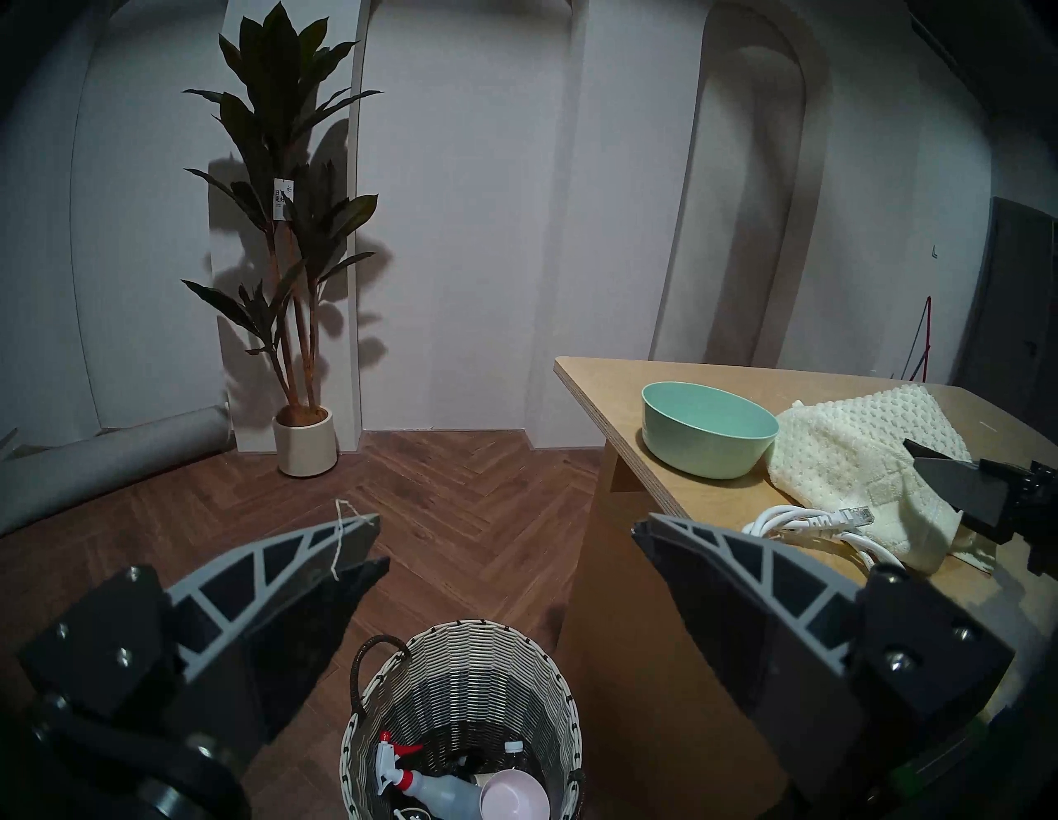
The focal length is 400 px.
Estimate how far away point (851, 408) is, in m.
0.275
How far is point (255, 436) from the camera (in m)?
1.554
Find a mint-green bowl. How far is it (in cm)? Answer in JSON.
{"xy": [703, 431], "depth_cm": 29.7}
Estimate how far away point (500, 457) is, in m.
1.759
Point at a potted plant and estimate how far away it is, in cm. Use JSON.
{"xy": [281, 64], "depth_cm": 87.6}
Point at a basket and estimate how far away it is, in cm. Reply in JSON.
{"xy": [464, 684], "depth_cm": 64.5}
